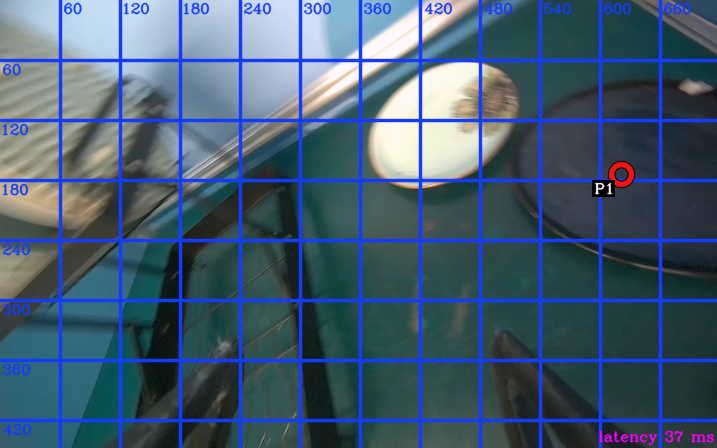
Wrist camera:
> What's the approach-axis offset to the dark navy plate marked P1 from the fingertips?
14.7 centimeters
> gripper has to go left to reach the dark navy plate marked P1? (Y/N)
N
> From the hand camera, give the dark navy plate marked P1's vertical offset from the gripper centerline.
up 0.9 centimeters
